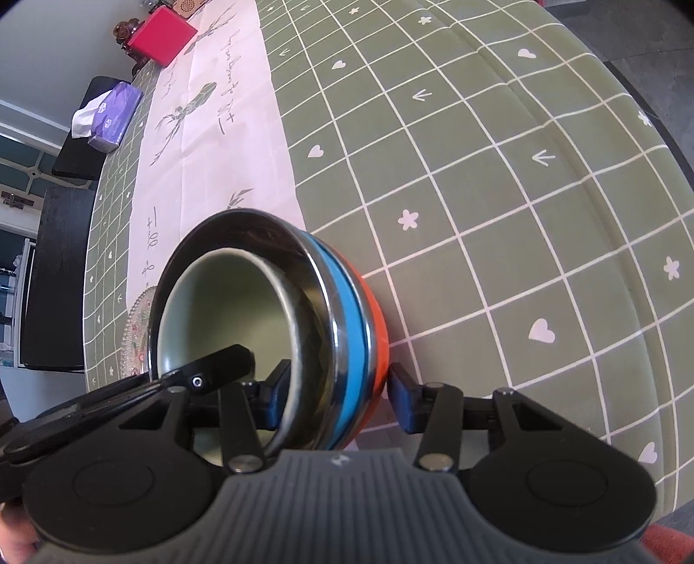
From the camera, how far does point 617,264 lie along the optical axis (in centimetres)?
13.2

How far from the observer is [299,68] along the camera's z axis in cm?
28.5

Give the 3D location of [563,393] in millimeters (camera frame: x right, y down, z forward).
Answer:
(119, 54, 139)

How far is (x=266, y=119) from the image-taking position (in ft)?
0.95

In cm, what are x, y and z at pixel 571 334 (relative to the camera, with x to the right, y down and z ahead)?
(12.3, 2.3, 14.2)

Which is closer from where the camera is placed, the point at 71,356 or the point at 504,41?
the point at 504,41

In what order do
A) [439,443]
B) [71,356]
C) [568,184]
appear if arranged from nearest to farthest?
[439,443] → [568,184] → [71,356]

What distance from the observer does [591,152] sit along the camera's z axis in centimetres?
14.4

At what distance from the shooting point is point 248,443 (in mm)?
64

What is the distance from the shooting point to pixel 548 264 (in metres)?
0.15

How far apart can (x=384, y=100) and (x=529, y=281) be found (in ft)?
0.58

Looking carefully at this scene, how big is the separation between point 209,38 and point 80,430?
673 mm

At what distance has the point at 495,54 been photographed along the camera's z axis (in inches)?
7.25

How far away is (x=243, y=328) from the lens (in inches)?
6.52

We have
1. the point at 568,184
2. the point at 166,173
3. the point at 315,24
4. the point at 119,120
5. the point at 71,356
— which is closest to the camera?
the point at 568,184

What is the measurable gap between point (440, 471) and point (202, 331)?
0.451 feet

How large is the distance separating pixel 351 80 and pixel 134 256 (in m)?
0.35

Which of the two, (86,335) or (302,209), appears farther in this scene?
(86,335)

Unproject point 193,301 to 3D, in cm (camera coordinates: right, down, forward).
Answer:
(-7.3, 0.5, 14.8)

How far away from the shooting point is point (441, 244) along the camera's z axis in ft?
0.62

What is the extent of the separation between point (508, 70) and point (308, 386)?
251 mm

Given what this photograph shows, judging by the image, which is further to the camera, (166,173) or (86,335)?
(86,335)

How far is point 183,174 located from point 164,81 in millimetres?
385
